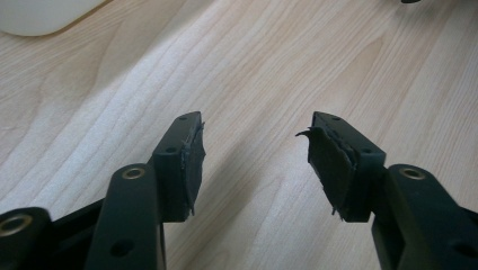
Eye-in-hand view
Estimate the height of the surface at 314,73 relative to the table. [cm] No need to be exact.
0 centimeters
